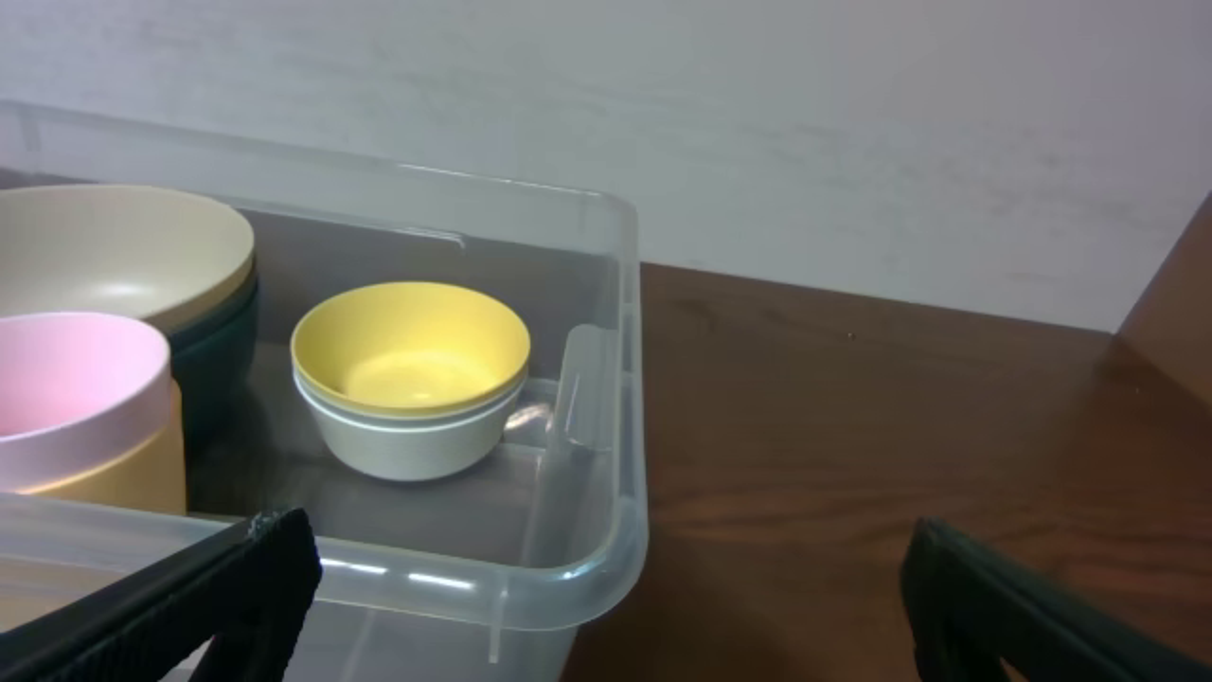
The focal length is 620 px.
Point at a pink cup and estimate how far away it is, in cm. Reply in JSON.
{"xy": [86, 381], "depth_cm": 23.3}
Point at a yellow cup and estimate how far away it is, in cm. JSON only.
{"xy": [137, 482], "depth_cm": 20.1}
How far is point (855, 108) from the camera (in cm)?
52.2
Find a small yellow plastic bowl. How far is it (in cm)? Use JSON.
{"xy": [409, 349], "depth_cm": 35.4}
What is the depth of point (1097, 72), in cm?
50.6
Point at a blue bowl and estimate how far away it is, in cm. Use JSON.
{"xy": [213, 362], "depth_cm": 28.5}
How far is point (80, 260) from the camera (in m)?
0.339
